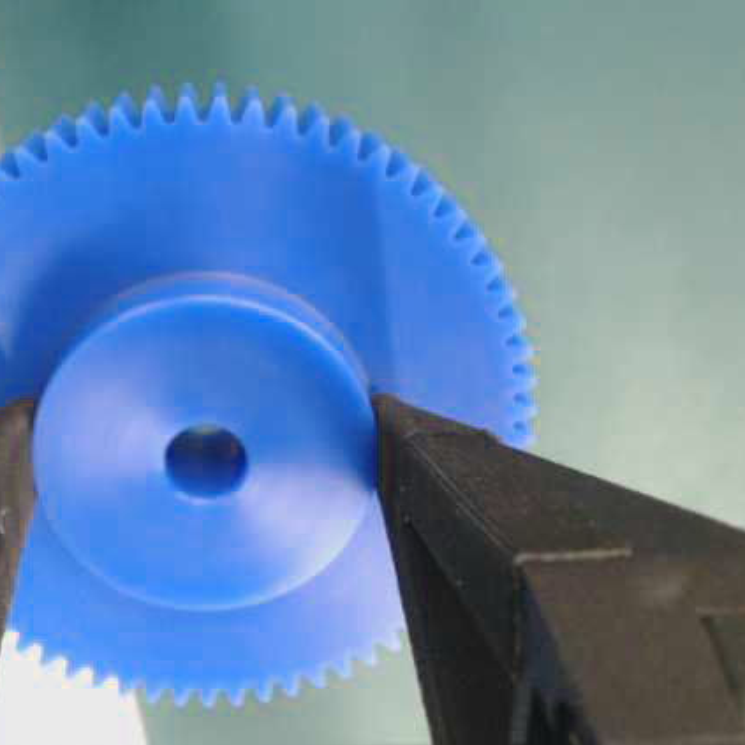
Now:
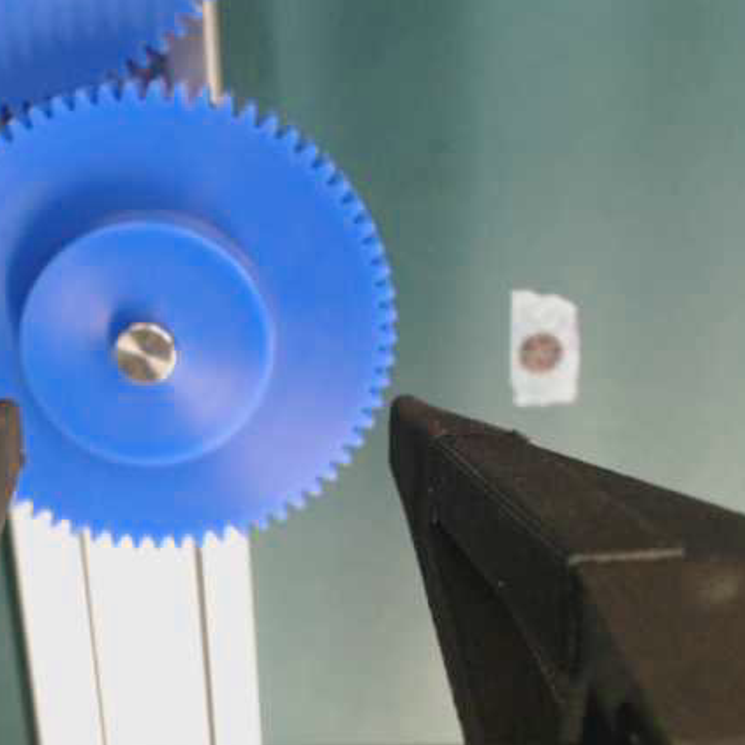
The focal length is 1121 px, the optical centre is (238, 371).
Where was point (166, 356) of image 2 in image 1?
moved
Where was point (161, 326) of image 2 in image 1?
moved
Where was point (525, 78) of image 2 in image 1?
[312, 35]
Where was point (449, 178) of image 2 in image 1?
hidden
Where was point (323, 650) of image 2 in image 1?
hidden
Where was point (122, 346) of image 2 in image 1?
moved
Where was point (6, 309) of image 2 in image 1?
moved
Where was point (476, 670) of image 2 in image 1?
on the gripper
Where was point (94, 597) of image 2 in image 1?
out of view
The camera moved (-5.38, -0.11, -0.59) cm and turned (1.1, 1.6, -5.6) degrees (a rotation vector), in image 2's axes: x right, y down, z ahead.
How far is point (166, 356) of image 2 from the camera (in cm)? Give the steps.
In image 1: it moved, so can't triangulate
Depth ≈ 21.9 cm
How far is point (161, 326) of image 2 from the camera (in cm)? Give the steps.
In image 1: it moved, so can't triangulate
Depth ≈ 21.9 cm
